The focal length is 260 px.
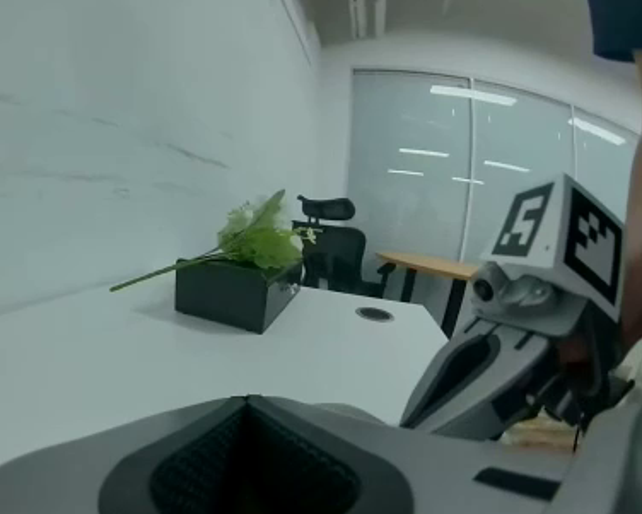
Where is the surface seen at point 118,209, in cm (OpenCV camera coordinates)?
(-37.9, -10.2, 39.1)

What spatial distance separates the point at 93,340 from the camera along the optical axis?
0.680 ft

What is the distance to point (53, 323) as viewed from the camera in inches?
8.18

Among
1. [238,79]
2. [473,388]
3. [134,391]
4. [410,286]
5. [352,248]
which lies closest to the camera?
[473,388]

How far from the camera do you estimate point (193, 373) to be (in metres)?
0.213

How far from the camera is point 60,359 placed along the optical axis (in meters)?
0.159

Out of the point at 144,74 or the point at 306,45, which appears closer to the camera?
the point at 144,74

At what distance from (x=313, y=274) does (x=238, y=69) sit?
1.257m

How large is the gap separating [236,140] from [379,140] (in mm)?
1835

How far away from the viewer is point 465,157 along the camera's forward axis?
2280mm

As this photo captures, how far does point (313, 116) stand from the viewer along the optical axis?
2025 mm

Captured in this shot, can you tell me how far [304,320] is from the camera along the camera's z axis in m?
0.393

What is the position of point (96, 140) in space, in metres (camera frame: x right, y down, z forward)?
(-0.371, -0.217, 0.318)

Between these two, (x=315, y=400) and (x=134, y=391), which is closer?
(x=134, y=391)

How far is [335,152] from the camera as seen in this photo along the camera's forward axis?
2.336 m

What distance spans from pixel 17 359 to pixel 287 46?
176.0cm

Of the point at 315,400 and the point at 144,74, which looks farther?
the point at 144,74

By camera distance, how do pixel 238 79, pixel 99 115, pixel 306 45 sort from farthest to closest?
1. pixel 306 45
2. pixel 238 79
3. pixel 99 115

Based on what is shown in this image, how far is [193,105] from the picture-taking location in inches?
22.77

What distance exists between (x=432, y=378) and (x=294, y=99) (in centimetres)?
170.0

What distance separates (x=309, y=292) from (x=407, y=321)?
19.9cm

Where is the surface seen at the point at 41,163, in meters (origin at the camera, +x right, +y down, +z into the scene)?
(-0.391, -0.154, 0.225)

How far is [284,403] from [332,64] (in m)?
2.929
